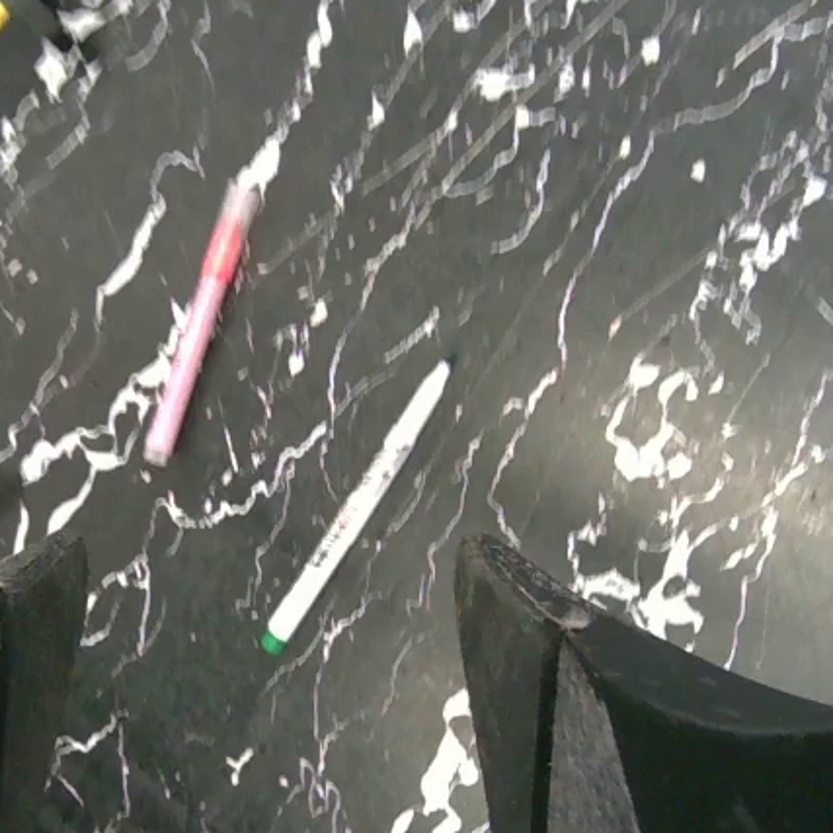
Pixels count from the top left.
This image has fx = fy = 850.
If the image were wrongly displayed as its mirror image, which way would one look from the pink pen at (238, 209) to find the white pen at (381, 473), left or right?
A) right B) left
B
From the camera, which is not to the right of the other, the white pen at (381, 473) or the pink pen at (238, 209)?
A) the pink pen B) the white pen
A
